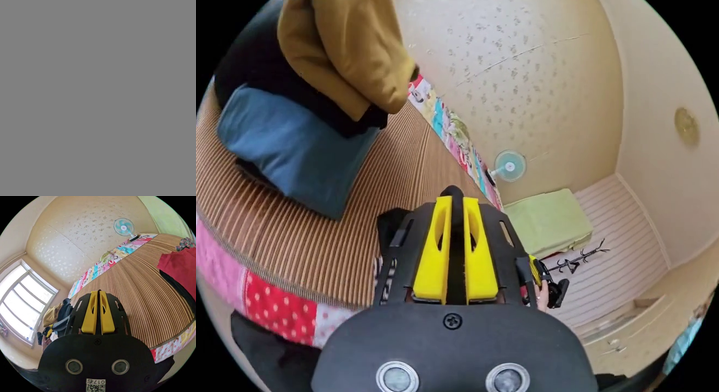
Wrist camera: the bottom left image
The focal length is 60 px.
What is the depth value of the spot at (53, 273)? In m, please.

2.060 meters

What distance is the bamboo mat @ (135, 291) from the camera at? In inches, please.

15.6 inches

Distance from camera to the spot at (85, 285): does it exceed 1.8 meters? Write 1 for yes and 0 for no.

0

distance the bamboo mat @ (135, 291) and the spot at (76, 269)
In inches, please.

79.3 inches

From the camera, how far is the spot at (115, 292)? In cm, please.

53.9 centimeters

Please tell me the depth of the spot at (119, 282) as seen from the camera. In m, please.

0.583 meters

